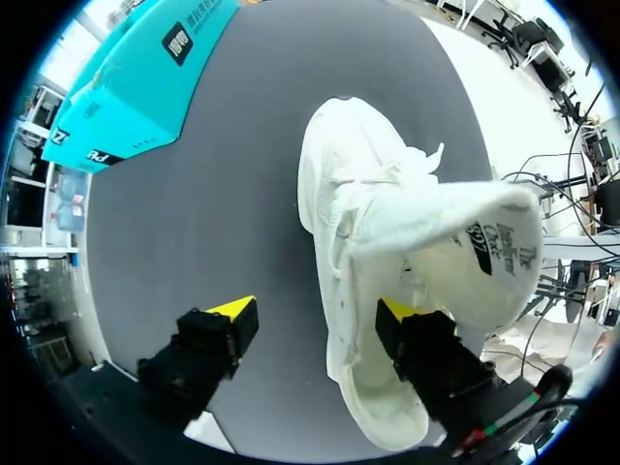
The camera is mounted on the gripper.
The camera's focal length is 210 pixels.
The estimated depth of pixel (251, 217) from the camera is 19.3 centimeters.
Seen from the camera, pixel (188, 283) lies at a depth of 19.1 centimeters.
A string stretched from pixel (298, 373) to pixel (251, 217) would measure 17.8 centimeters.
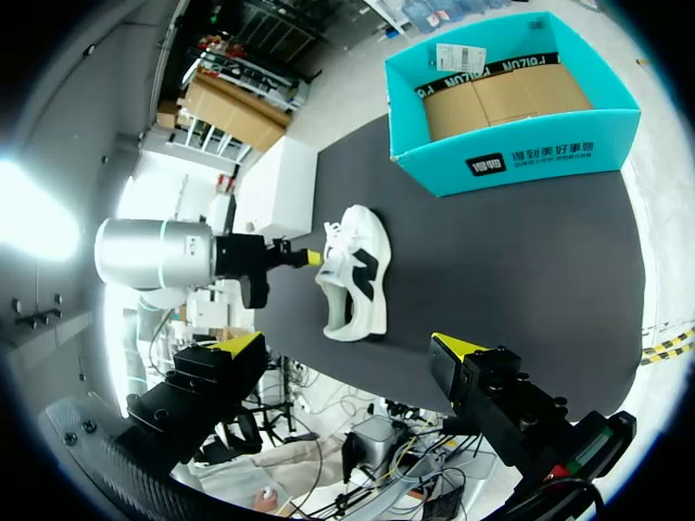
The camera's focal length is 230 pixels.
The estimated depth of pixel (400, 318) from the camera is 43.4 centimeters.
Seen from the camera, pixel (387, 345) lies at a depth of 44.3 centimeters.
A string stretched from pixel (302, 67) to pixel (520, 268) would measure 509.0 centimeters.
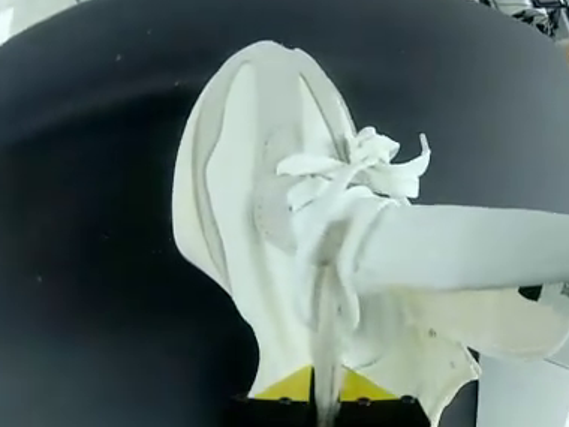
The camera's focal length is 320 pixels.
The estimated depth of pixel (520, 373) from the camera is 22.3 centimeters.
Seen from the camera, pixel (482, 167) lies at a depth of 28.3 centimeters.
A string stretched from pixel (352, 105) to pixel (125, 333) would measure 25.1 centimeters.
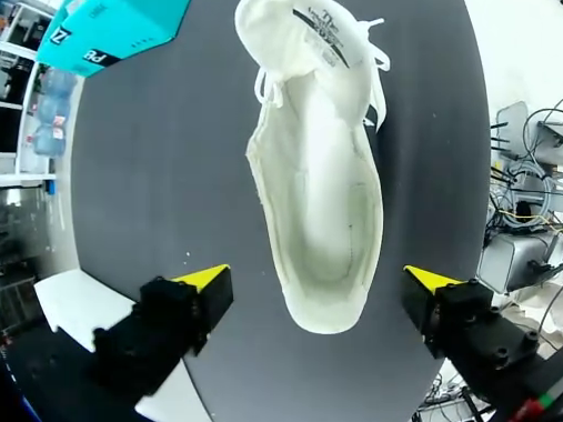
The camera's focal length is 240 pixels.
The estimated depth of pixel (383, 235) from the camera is 21.7 centimeters.
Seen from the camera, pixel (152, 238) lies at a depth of 28.7 centimeters.
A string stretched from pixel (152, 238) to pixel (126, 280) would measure 12.5 centimeters.
